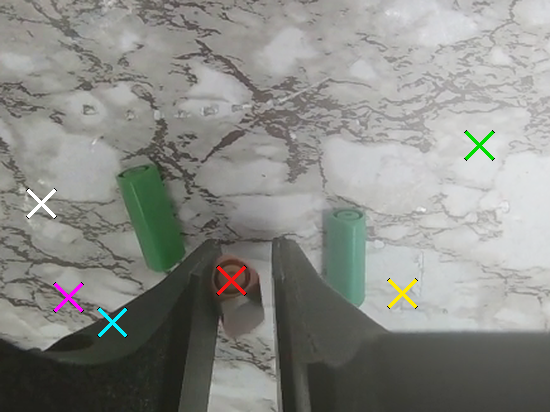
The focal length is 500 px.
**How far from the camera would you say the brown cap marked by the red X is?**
131 millimeters.

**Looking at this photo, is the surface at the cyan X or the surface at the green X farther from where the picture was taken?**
The surface at the green X.

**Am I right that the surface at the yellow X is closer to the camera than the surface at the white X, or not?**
No.

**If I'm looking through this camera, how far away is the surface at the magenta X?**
160 millimeters.

